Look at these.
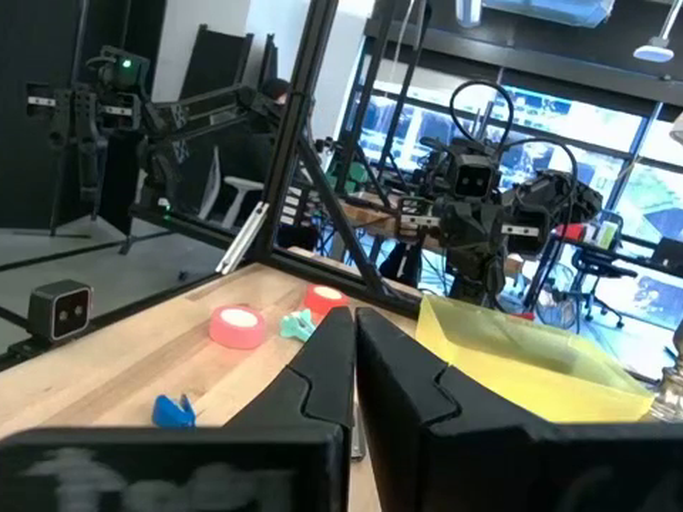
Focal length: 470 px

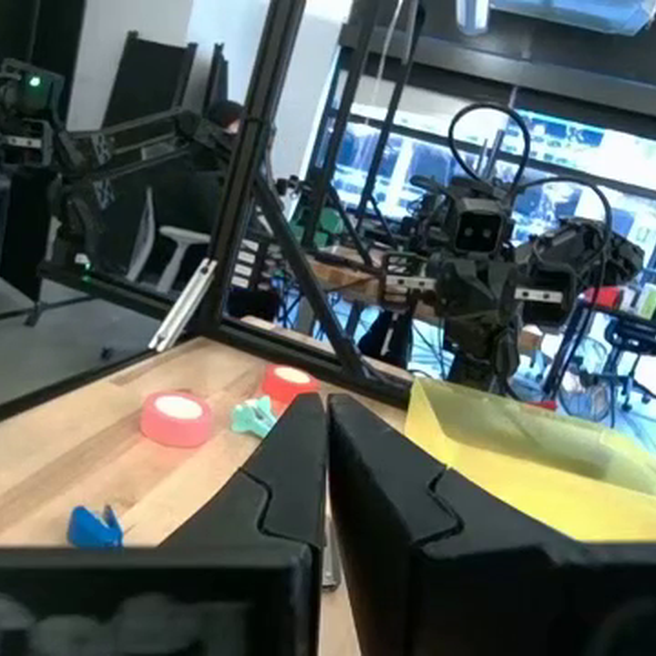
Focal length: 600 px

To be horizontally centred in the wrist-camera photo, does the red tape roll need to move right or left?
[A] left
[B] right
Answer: B
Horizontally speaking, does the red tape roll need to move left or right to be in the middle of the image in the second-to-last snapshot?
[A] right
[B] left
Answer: A
